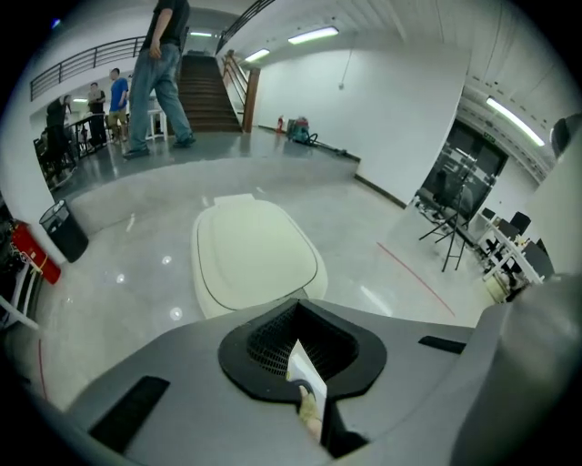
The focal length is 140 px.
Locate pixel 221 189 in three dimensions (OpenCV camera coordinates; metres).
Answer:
(-0.576, -0.337, 0.990)

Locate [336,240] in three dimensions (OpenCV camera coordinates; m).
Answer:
(0.284, 0.057, 0.889)

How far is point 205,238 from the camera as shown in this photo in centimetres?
21.3

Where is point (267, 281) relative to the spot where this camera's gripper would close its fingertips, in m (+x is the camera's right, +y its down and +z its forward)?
(-0.046, 0.018, 0.079)

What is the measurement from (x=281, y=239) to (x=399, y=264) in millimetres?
1018

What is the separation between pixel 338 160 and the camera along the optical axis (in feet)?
5.74

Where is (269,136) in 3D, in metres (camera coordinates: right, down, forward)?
(-0.461, -1.815, 2.263)

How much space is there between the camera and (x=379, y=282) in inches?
27.55

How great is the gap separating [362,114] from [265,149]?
1801mm

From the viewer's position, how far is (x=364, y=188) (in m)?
1.94

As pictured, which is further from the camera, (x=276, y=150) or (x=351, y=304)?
(x=276, y=150)

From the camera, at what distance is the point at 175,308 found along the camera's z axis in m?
0.39

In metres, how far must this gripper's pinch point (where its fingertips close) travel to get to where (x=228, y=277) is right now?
0.12

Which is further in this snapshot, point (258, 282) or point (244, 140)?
point (244, 140)

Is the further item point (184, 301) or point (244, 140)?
point (244, 140)

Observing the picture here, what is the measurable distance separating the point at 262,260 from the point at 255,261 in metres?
0.01

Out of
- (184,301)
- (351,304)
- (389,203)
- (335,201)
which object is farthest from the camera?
(389,203)

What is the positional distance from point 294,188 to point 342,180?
102.5cm

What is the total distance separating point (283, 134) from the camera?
2948 mm

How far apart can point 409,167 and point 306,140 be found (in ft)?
5.81

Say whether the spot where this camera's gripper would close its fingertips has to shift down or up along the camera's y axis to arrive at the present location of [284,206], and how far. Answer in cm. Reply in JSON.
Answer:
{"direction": "up", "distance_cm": 25.7}

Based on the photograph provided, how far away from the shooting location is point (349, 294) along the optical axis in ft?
2.02

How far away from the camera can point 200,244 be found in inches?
7.91

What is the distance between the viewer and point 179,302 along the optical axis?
0.41m

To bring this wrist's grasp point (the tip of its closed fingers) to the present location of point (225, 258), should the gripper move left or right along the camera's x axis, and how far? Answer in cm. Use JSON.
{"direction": "left", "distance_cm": 11.4}

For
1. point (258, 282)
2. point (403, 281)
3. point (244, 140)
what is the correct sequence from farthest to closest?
1. point (244, 140)
2. point (403, 281)
3. point (258, 282)

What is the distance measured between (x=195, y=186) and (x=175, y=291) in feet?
2.41
